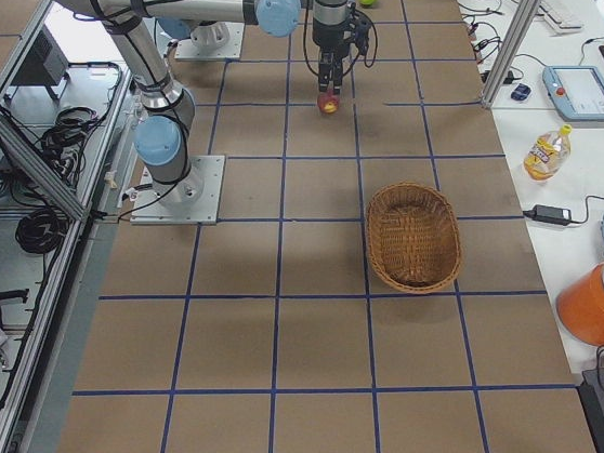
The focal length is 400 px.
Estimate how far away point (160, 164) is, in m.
1.05
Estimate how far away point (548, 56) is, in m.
1.67
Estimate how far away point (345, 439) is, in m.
0.90
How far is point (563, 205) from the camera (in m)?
1.29
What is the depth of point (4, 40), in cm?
155.9
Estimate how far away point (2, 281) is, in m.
1.79
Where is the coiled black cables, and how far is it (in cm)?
(41, 230), 199.2 cm
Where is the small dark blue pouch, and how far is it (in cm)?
(521, 93), 152.9 cm
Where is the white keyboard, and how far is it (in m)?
(555, 16), 1.748 m
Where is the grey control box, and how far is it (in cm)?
(47, 65), 219.7 cm
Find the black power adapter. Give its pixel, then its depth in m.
(549, 214), 1.250 m
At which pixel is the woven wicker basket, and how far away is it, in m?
(415, 229), 1.142 m
